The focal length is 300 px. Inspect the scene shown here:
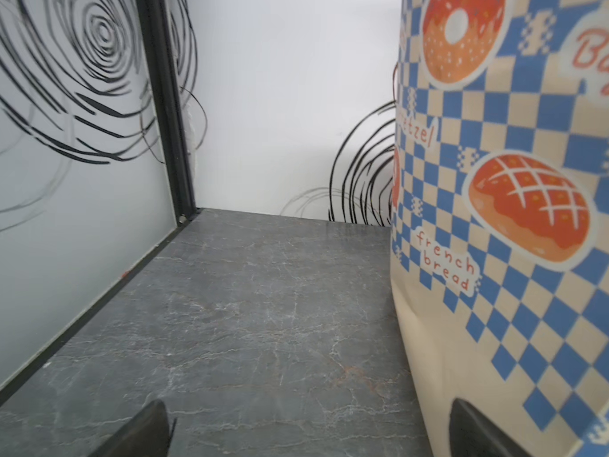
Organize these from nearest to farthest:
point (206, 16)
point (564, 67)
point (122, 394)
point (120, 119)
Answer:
1. point (564, 67)
2. point (122, 394)
3. point (120, 119)
4. point (206, 16)

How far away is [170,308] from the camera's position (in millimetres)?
317

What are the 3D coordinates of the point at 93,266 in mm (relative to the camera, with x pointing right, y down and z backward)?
(-269, 47, -384)

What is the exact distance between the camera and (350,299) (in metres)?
0.34

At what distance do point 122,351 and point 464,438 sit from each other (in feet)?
0.94

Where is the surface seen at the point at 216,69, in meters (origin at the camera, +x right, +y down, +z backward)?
(-0.145, -0.244, -0.506)

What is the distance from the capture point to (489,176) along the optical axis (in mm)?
133

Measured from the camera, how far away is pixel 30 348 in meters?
0.31

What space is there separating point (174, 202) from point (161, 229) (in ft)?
0.18

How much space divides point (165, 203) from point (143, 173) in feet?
0.24

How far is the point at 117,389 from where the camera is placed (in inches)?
9.32

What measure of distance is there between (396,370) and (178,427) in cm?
18.0

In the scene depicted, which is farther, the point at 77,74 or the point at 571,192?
the point at 77,74

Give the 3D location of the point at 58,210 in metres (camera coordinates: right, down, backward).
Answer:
(-0.272, -0.018, -0.337)

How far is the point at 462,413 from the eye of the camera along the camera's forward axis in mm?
82

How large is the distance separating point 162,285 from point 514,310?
34.1 cm

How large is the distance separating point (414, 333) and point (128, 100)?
18.19 inches

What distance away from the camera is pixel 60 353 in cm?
26.4

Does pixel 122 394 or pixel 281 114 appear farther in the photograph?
pixel 281 114

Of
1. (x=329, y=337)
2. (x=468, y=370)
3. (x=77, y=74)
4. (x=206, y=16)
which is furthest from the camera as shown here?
(x=206, y=16)

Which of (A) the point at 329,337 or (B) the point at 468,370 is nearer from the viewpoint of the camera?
(B) the point at 468,370

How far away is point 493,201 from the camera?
0.438ft

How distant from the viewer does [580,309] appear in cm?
10.2
